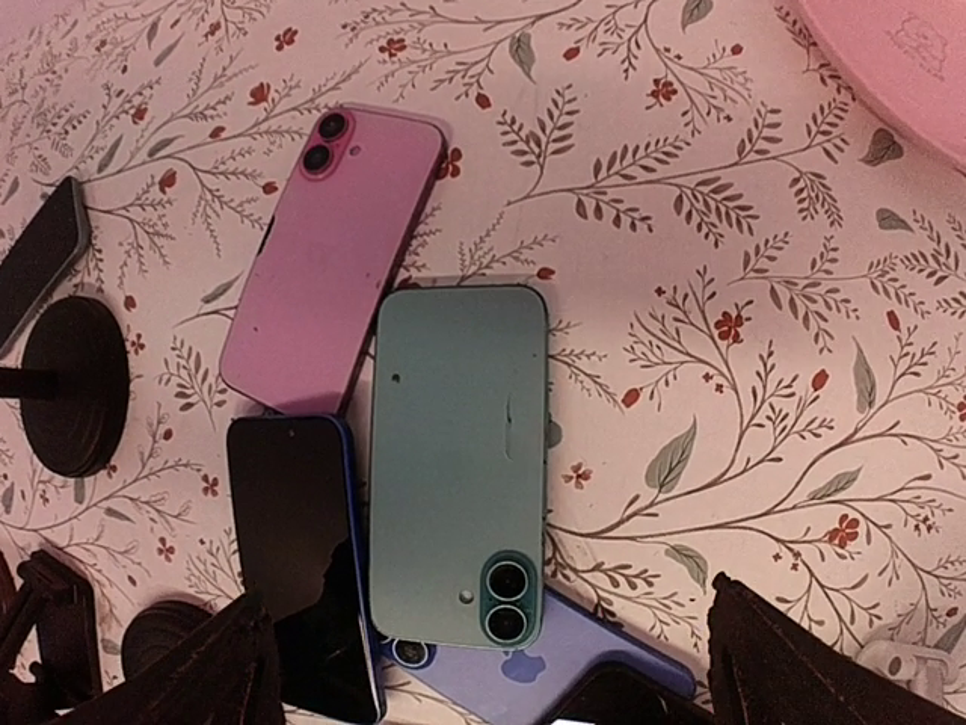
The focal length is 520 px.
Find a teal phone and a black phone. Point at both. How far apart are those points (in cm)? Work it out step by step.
Teal phone: pixel (458, 476), depth: about 19.5 cm
Black phone: pixel (290, 464), depth: about 20.5 cm
Gap in the image plane: about 7.2 cm
Depth gap = 20.5 - 19.5 = 1.0 cm
Total distance = sqrt(gap in the image plane^2 + depth gap^2) = sqrt(7.2^2 + 1.0^2) = 7.3 cm
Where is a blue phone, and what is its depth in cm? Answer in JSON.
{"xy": [510, 687], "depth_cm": 19.0}
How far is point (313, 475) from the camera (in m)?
0.20
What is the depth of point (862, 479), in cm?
17.9
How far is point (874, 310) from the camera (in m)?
0.18
